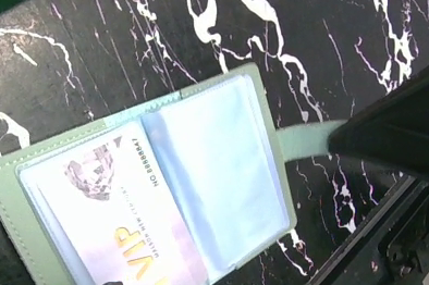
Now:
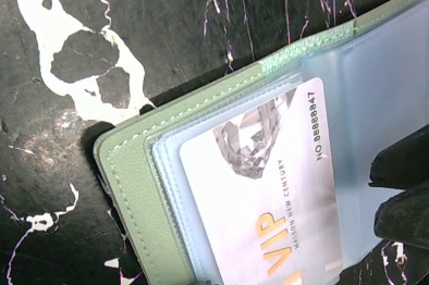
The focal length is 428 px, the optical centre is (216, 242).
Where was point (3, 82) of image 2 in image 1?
out of view
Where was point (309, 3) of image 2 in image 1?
[144, 70]
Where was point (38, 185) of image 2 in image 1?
out of view
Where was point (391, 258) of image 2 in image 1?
[288, 244]
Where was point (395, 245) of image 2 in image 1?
[288, 233]
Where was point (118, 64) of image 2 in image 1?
[8, 132]
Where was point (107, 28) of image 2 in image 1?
out of view
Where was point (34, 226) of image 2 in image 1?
out of view
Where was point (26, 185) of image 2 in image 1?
out of view
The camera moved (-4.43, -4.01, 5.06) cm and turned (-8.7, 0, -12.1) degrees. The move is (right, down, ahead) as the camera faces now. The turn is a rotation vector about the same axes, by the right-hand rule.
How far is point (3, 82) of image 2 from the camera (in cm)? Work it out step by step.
Same point in image 1: out of view, so can't triangulate
Estimated depth ≈ 9.6 cm
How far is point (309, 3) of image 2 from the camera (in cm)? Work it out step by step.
Same point in image 1: (144, 70)
Lens distortion: small
With the camera's turn undone = (144, 70) rotated by (8.7, 0, 12.1) degrees = (186, -23)
Disparity in x = 186 - 309 = -123 px
Pixels from centre = 186 - 216 = -30 px
Depth = (focal length · move right - pixels from centre · move ahead) / disparity = (428 · (-4.43) - (-30) · 5.06) / (-123) = (-1896.04 - (-151.8)) / (-123) = -1744.24 / (-123) = 14.2 cm
